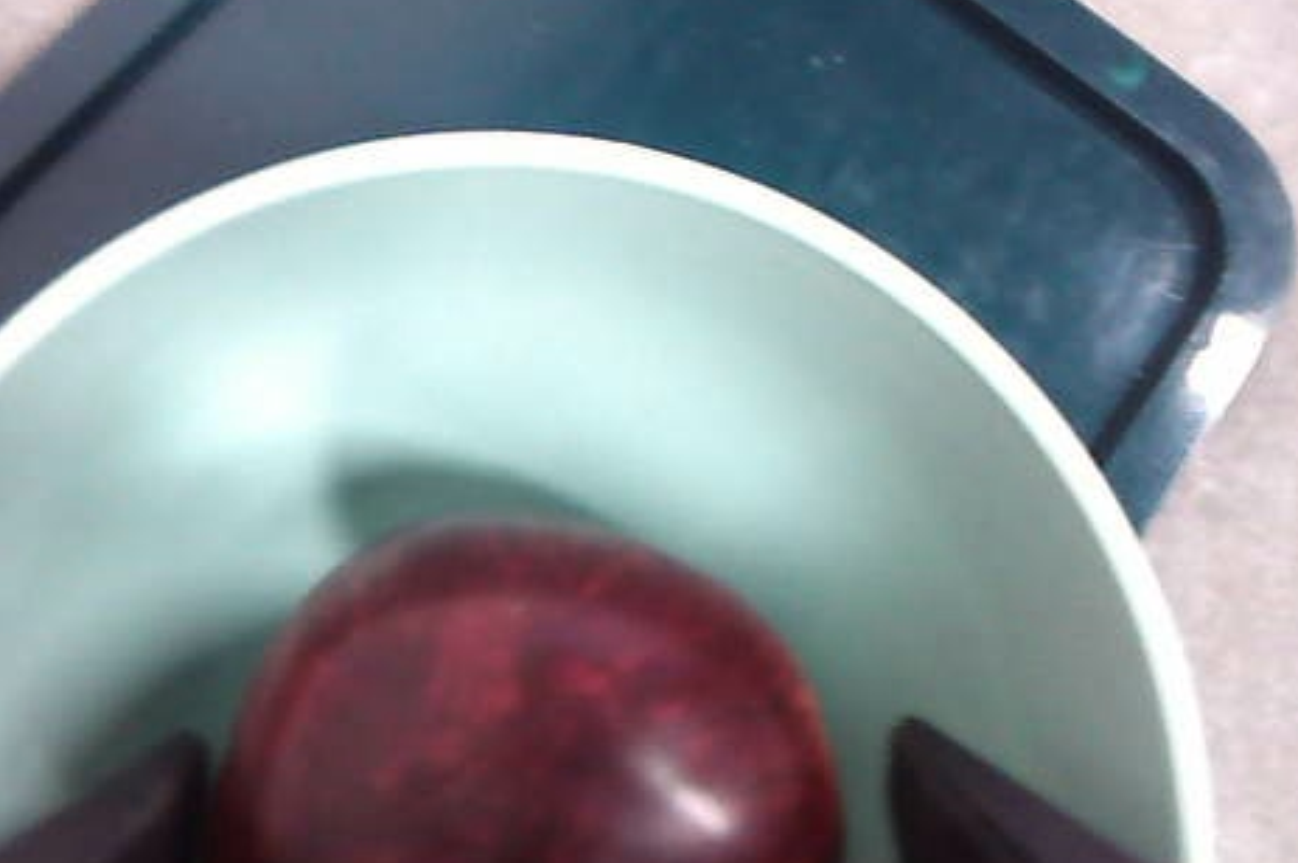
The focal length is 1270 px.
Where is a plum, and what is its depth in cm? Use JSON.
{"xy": [528, 825], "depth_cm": 10.0}
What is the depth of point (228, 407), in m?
0.141
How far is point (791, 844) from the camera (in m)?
0.106
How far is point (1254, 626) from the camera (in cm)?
18.6
